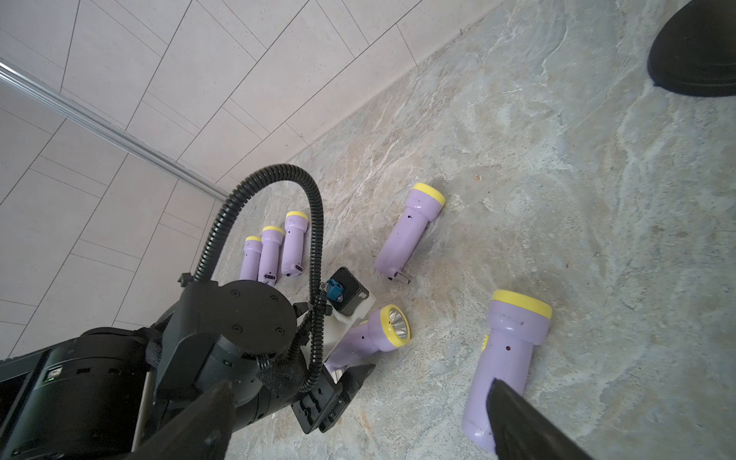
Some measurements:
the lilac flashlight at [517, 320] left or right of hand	Right
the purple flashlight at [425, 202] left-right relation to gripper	Right
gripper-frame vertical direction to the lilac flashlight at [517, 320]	Down
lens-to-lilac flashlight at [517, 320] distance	21.1cm
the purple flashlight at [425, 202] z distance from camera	32.4cm
